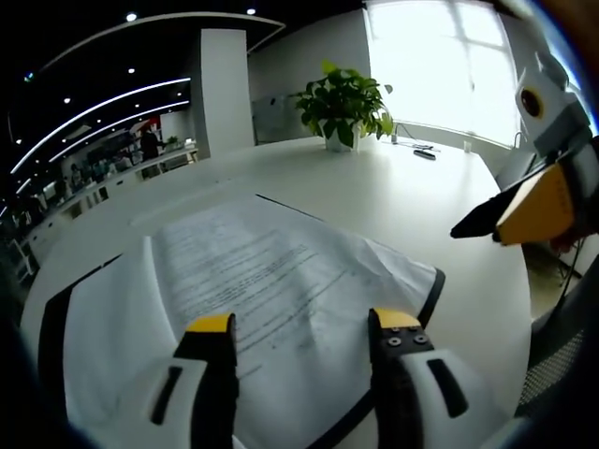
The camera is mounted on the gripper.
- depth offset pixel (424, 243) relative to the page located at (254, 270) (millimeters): 27
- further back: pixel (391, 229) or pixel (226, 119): pixel (226, 119)
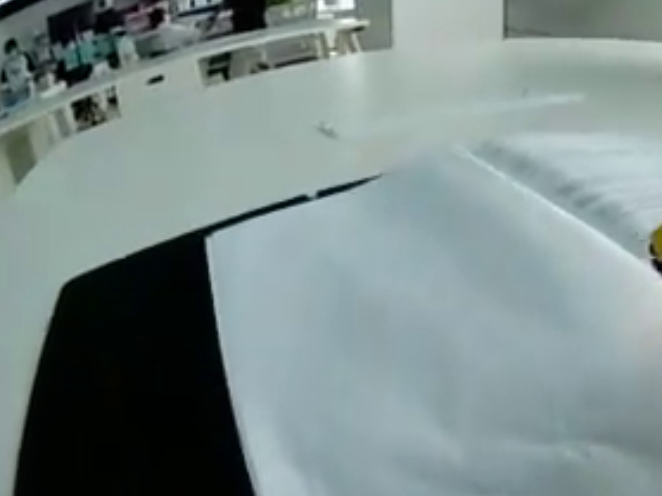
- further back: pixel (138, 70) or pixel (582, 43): pixel (138, 70)
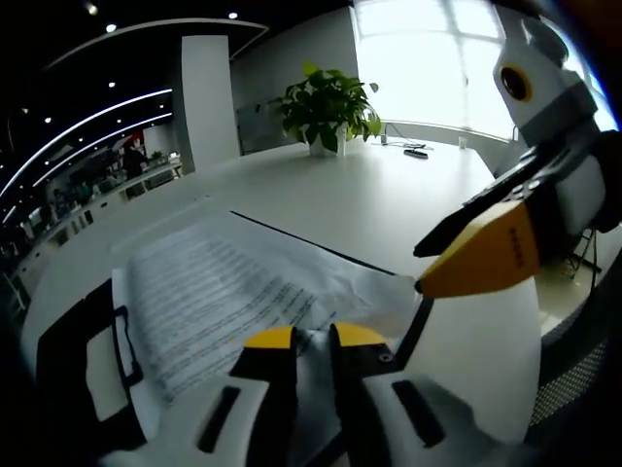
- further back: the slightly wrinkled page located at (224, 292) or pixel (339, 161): pixel (339, 161)
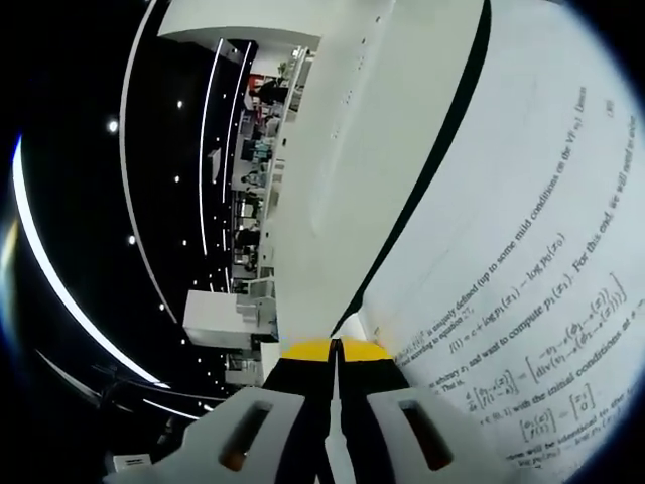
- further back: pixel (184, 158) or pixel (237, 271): pixel (237, 271)
